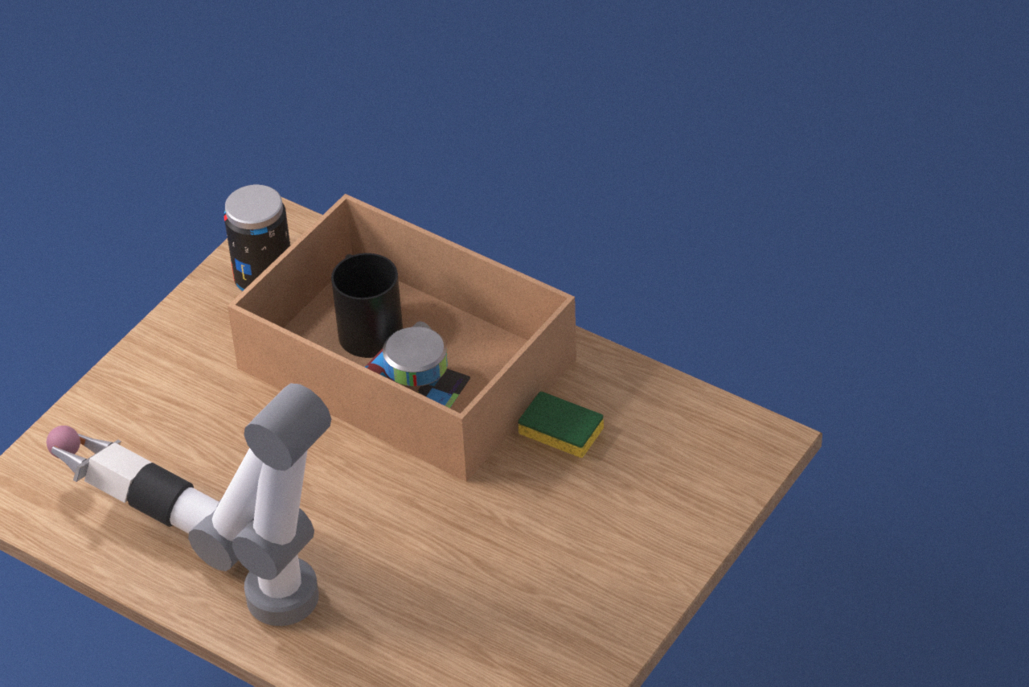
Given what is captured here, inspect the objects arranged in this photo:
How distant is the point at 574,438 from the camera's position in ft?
10.802

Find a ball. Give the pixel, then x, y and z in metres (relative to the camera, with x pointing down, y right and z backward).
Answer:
(63, 439), at (0.122, -0.573, -3.216)

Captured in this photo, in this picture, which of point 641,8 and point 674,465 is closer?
point 674,465

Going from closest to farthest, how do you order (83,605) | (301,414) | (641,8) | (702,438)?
(301,414) < (702,438) < (83,605) < (641,8)

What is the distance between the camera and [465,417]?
3203 mm

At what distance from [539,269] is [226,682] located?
105.5 cm

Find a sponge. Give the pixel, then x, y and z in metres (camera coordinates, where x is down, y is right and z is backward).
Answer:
(560, 424), at (0.106, 0.060, -3.311)

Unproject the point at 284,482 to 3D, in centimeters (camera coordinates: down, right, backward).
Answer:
(16.1, -26.7, -293.0)

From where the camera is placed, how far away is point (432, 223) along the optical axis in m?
4.761

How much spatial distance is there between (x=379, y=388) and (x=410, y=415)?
53 millimetres

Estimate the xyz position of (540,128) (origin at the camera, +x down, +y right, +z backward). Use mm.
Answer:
(-420, 51, -4941)

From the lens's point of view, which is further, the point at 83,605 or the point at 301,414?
the point at 83,605

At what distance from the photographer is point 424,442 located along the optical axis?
328.0cm

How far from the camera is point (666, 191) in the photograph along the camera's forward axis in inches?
188.96

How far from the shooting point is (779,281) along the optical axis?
15.154 ft

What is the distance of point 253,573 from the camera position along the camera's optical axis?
10.092ft

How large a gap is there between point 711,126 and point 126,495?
2.042 meters

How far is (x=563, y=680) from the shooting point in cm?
305.3

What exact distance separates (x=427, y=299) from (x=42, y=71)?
1.871 meters
